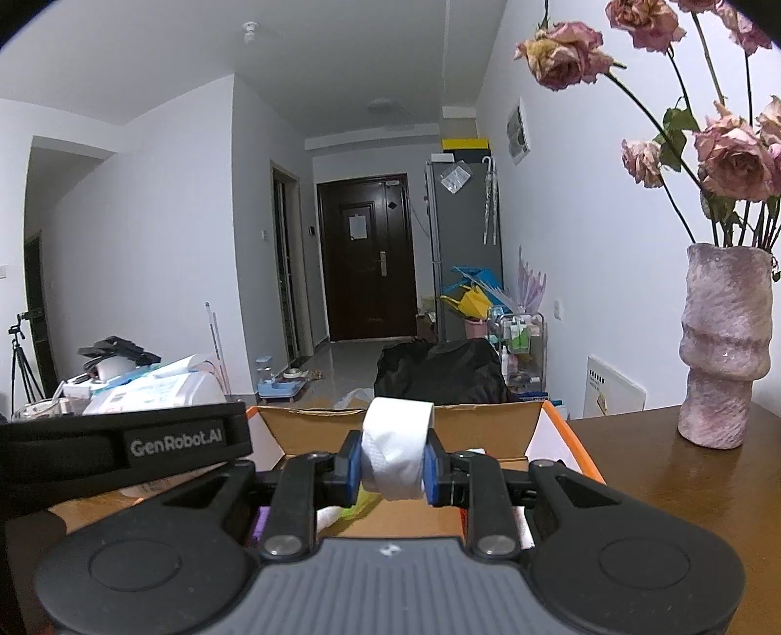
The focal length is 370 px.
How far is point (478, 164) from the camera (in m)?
2.598
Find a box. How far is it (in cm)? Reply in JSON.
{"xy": [513, 433], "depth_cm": 36.9}
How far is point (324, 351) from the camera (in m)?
4.278
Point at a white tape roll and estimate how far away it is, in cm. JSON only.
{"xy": [397, 426], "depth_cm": 13.0}
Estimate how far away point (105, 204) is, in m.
2.356
